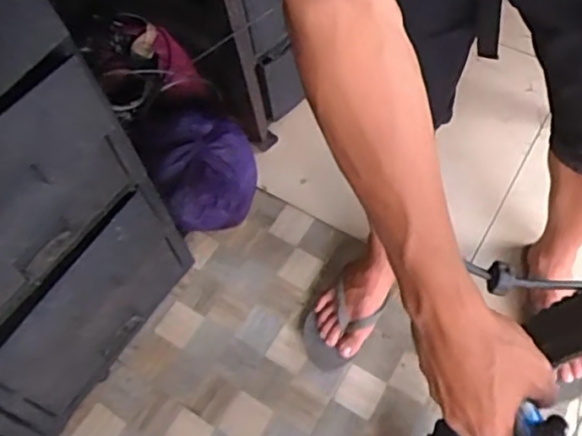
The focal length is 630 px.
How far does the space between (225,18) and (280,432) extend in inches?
26.55

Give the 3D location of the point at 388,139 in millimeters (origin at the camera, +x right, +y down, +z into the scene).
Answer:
(67, -56, 420)

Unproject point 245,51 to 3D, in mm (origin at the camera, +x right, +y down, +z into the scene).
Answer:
(-79, -302, 1097)

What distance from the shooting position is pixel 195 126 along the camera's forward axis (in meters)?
1.18

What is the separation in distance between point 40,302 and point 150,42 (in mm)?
630

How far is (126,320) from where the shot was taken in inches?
44.64

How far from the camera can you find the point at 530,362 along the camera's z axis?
1.460 ft

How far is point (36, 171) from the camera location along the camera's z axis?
747 millimetres

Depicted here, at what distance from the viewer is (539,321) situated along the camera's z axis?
2.581 feet

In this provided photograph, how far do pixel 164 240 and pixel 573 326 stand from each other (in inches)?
25.34

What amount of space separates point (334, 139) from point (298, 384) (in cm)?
73.6

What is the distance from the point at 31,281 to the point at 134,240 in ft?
0.53

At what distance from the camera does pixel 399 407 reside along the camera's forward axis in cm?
105.5

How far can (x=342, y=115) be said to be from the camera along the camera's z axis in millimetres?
418

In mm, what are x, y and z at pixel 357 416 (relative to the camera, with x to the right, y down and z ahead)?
(111, 308, 1059)

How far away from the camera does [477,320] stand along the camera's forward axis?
437mm

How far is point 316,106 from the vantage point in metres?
0.42

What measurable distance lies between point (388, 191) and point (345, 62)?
93mm
